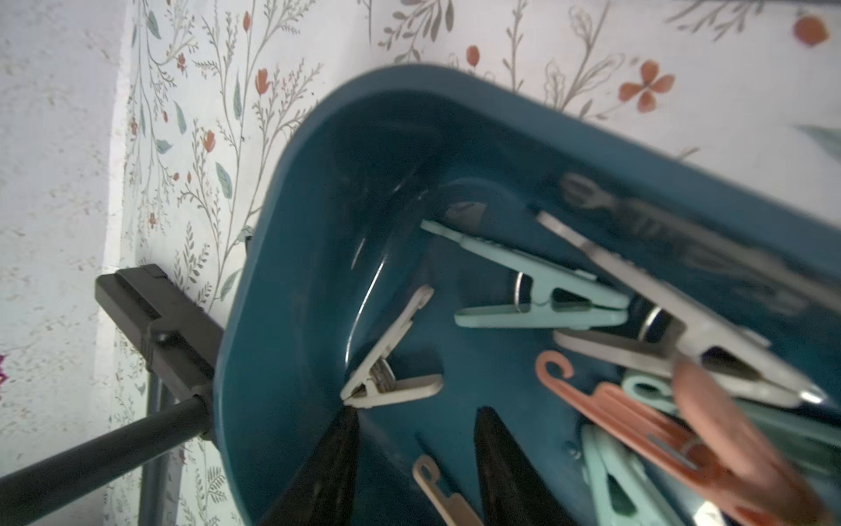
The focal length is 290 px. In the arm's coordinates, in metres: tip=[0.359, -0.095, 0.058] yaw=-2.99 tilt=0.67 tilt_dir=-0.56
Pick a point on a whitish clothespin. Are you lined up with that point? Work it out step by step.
Whitish clothespin: at (372, 388)
Where the gripper would land if lowered straight down: (467, 375)
Offset right in the picture ≈ -0.043 m
Offset up in the picture ≈ -0.011 m
Picture right, in the arm's axes = (cos(yaw), sin(yaw)) = (cos(-2.99), sin(-2.99)) = (-0.989, -0.151)
Picture up, in the arm's axes = (-sin(yaw), cos(yaw)) = (0.151, -0.989)
Move = offset right * picture right + offset up * picture up = -0.043 * (-0.989, -0.151) + (-0.011) * (0.151, -0.989) = (0.041, 0.017) m
New position = tip + move = (0.359, -0.095) + (0.041, 0.017) = (0.400, -0.078) m
Length of the move = sqrt(0.041^2 + 0.017^2) = 0.044 m
Lined up (within 0.02 m)? 0.044 >= 0.02, so no
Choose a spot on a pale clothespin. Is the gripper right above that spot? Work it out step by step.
Pale clothespin: at (637, 506)
Where the gripper would land if lowered straight down: (467, 375)
Offset right in the picture ≈ 0.061 m
Offset up in the picture ≈ -0.022 m
Picture right, in the arm's axes = (cos(yaw), sin(yaw)) = (cos(-2.99), sin(-2.99)) = (-0.989, -0.151)
Picture up, in the arm's axes = (-sin(yaw), cos(yaw)) = (0.151, -0.989)
Move = offset right * picture right + offset up * picture up = 0.061 * (-0.989, -0.151) + (-0.022) * (0.151, -0.989) = (-0.064, 0.013) m
New position = tip + move = (0.359, -0.095) + (-0.064, 0.013) = (0.295, -0.082) m
Length of the move = sqrt((-0.064)^2 + 0.013^2) = 0.065 m
Lined up (within 0.02 m)? 0.065 >= 0.02, so no
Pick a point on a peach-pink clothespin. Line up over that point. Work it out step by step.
Peach-pink clothespin: at (725, 450)
Where the gripper would land if lowered straight down: (467, 375)
Offset right in the picture ≈ 0.077 m
Offset up in the picture ≈ 0.007 m (measured parallel to the ground, though from here the point appears below the landing spot)
Picture right, in the arm's axes = (cos(yaw), sin(yaw)) = (cos(-2.99), sin(-2.99)) = (-0.989, -0.151)
Picture up, in the arm's axes = (-sin(yaw), cos(yaw)) = (0.151, -0.989)
Move = offset right * picture right + offset up * picture up = 0.077 * (-0.989, -0.151) + 0.007 * (0.151, -0.989) = (-0.075, -0.019) m
New position = tip + move = (0.359, -0.095) + (-0.075, -0.019) = (0.284, -0.114) m
Length of the move = sqrt((-0.075)^2 + (-0.019)^2) = 0.077 m
Lined up before moving (within 0.02 m)? 0.077 >= 0.02, so no
